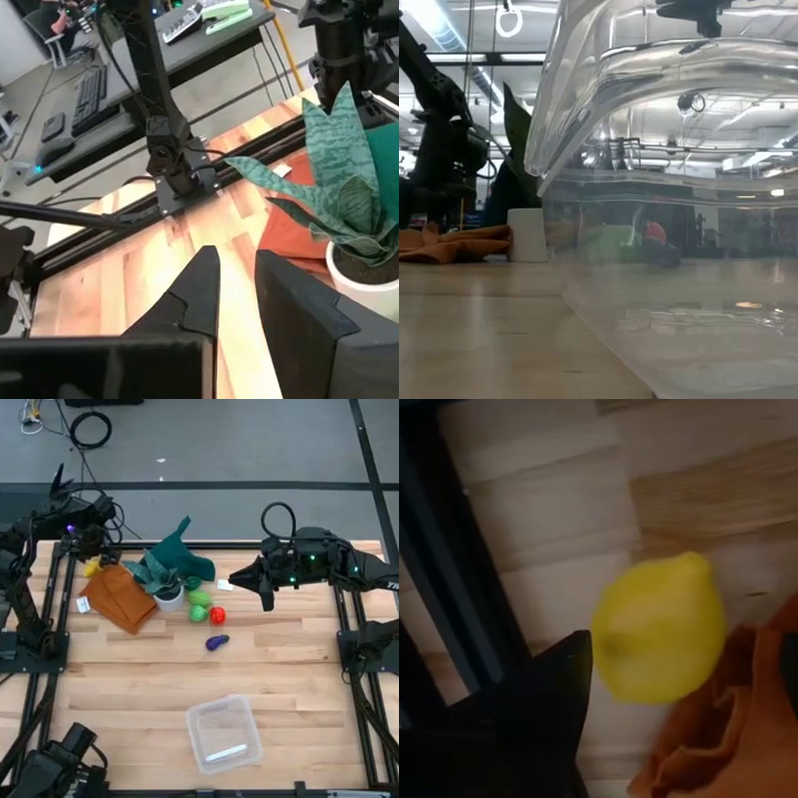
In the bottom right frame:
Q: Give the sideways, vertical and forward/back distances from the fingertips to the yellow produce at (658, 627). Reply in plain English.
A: 0.9 centimeters left, 0.4 centimeters up and 0.8 centimeters forward, gripper frame.
